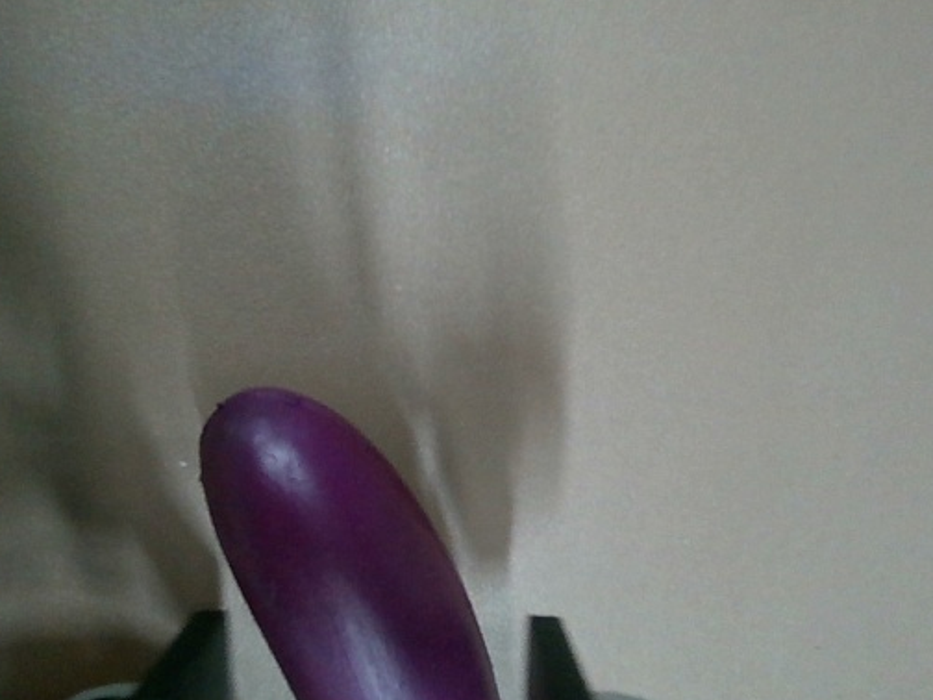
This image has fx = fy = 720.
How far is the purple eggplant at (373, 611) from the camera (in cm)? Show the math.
Actual size ≈ 3.9 cm
Endpoints: (274, 655), (457, 574)
Size in the image = √((457 - 274)² + (655 - 574)²) = 200 px
Distance from the camera = focal length × actual size / size in the image = 720 × 3.9 / 200 = 14.0 cm
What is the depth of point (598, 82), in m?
0.136
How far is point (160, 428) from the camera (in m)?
0.143
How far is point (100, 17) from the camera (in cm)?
11.9
